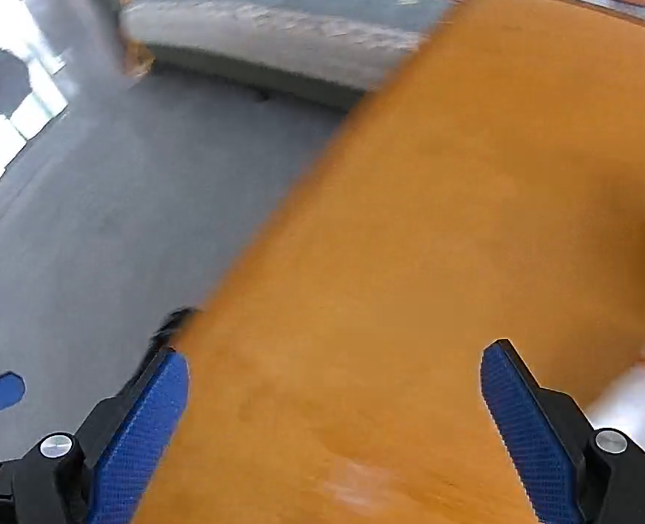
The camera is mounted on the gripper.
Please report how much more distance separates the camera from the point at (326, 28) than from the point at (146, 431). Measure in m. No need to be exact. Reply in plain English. From the viewpoint, the point at (326, 28) is farther than the point at (146, 431) by approximately 0.81 meters.
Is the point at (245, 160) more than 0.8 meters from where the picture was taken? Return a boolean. true
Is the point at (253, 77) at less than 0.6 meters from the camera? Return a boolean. false
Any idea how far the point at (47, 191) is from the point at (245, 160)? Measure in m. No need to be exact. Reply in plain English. The point at (47, 191) and the point at (245, 160) sit about 0.93 meters from each other.
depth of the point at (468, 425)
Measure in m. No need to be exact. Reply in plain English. The camera sees the point at (468, 425) at a depth of 0.22 meters.
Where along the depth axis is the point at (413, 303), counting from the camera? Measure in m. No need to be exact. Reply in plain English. From the lens, the point at (413, 303) is about 0.27 meters away.
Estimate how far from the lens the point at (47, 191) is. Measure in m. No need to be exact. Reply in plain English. The picture puts the point at (47, 191) at a depth of 1.60 meters.
